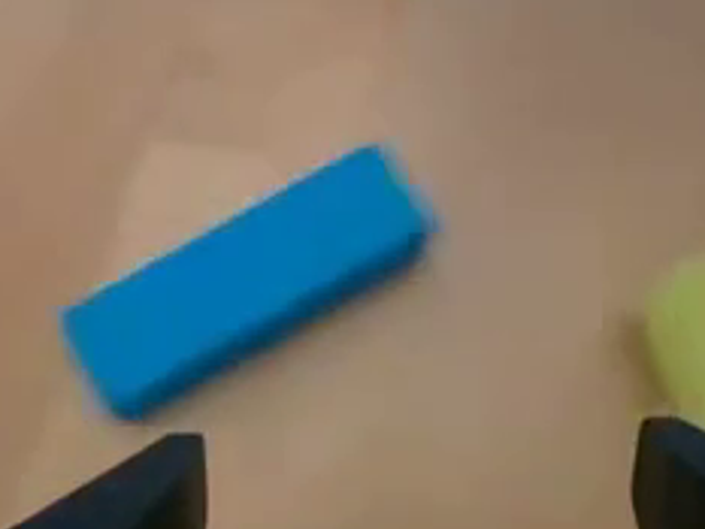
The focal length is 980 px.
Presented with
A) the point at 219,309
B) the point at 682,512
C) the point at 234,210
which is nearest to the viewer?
the point at 682,512

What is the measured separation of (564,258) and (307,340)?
5.9 centimetres

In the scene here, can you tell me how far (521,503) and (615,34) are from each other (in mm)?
112

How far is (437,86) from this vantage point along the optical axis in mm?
230

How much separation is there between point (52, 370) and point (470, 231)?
95mm

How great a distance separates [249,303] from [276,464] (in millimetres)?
34

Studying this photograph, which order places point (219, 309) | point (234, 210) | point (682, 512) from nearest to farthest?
point (682, 512), point (219, 309), point (234, 210)

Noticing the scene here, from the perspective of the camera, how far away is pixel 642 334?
21.1 centimetres

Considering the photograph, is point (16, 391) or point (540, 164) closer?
point (16, 391)

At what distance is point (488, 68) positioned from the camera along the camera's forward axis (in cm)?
23.2

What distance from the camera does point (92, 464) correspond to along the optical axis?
199 mm

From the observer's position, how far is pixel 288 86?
0.229 metres

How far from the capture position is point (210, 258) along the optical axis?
0.199 metres

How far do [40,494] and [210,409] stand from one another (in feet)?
0.127

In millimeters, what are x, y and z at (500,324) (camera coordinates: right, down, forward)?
(31, 13, 211)

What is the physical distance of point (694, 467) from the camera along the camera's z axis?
0.093 m

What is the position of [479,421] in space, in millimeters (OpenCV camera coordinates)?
(26, 33, 204)

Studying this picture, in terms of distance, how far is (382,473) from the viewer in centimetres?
20.0

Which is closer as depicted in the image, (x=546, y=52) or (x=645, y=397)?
(x=645, y=397)

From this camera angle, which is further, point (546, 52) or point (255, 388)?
point (546, 52)

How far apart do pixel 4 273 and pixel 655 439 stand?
154 mm

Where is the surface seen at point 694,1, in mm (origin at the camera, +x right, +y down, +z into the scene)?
(81, -62, 239)

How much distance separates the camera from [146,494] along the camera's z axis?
0.081 metres
